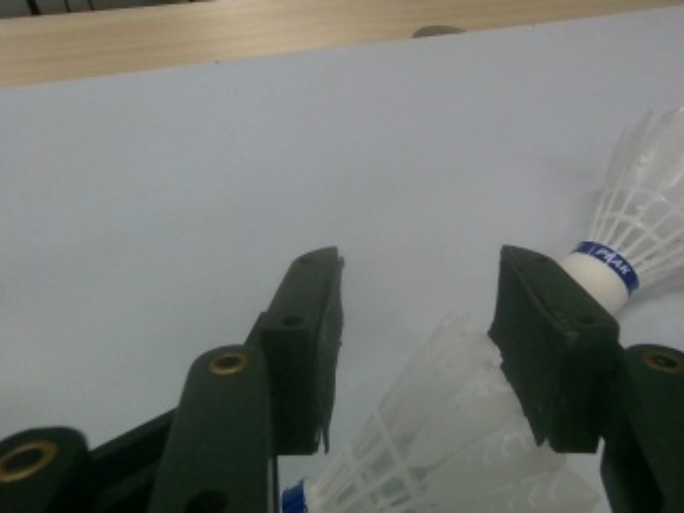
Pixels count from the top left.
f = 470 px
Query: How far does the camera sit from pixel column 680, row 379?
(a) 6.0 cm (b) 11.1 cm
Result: a
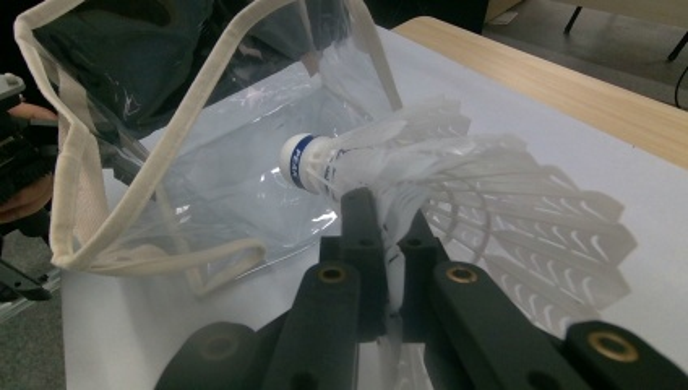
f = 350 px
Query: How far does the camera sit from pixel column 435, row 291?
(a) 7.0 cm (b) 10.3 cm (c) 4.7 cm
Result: a
